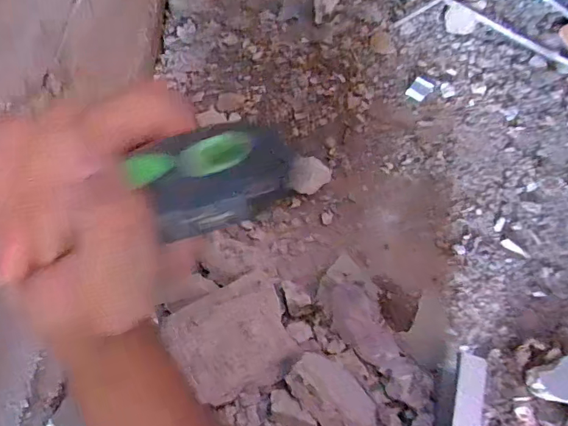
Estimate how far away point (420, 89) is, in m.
0.947
